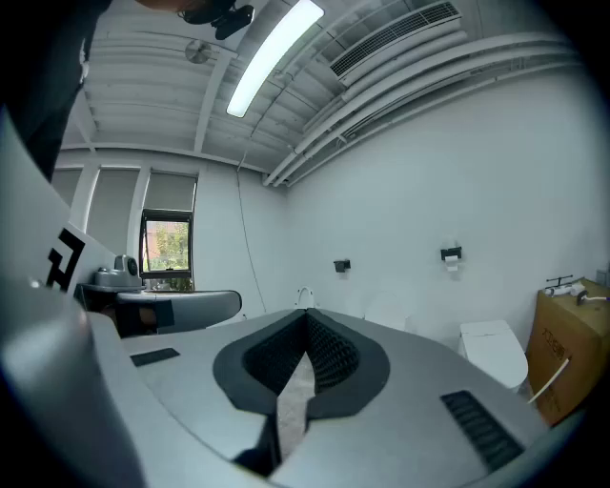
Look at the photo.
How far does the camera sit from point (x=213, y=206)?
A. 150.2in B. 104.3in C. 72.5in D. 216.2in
C.
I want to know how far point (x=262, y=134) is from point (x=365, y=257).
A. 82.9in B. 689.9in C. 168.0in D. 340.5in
A.
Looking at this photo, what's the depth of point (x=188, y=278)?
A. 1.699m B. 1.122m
A.
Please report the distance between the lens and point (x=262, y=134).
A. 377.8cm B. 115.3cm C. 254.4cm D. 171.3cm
D.
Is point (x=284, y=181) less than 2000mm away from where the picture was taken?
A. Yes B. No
B.
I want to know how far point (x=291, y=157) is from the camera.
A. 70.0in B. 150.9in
A.
